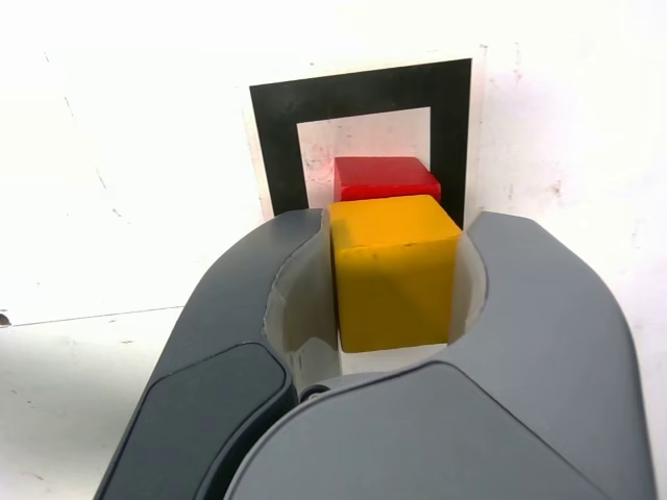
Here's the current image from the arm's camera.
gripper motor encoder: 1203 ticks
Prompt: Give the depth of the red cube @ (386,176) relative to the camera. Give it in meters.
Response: 0.171 m

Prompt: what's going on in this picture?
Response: a grey gripper is around a yellow-orange block, with a red block just behind it and a black square outline on a white surface.

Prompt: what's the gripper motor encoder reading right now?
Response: the gripper motor encoder reads 1203 ticks.

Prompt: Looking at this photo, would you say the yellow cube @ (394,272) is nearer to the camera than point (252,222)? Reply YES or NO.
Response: YES

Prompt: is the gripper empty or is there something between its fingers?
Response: it's not empty, there's a block between its fingers.

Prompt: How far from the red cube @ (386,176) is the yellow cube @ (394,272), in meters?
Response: 0.063 m

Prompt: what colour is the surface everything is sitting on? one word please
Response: white

